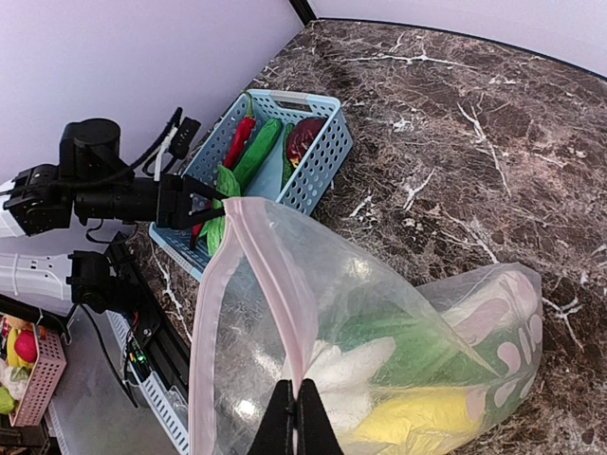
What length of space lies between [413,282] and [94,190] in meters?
0.38

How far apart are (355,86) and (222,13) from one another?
365 millimetres

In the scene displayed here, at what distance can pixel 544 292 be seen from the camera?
0.27 meters

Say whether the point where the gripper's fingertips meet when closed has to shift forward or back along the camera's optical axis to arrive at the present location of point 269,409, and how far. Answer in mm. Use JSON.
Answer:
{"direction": "back", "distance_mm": 20}

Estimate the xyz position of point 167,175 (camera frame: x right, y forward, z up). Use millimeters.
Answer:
(-152, 365, 63)

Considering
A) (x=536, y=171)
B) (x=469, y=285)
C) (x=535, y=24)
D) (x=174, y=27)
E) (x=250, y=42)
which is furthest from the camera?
(x=250, y=42)

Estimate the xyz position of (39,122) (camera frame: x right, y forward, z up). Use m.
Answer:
(-0.486, 0.463, 0.200)

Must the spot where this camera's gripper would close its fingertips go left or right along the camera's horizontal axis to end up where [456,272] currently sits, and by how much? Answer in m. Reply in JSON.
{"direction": "right", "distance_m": 0.179}

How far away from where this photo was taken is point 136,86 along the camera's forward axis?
1.859 ft

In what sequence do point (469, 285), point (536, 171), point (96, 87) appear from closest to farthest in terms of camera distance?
point (469, 285) → point (536, 171) → point (96, 87)

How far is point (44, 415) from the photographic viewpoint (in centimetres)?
57.3

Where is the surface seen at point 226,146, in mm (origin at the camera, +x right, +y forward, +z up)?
(-117, 535, 139)

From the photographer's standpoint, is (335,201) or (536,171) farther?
(335,201)

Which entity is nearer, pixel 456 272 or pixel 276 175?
pixel 456 272

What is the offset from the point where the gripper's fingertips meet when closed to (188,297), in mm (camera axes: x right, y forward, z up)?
(-173, 406, -59)

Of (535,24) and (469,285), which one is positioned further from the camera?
(535,24)

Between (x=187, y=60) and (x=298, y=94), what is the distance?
32.9 centimetres

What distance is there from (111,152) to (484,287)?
397mm

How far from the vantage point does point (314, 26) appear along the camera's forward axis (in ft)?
2.25

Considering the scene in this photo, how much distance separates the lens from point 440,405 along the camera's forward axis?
19.1 cm

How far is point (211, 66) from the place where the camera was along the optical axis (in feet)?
2.15

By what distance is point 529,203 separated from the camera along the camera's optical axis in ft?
1.03

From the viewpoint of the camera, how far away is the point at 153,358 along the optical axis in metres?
0.48

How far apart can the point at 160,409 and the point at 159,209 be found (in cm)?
31.9

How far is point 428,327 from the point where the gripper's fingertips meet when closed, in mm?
182

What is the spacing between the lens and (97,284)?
1.446 ft

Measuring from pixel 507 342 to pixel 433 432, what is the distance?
0.10 metres
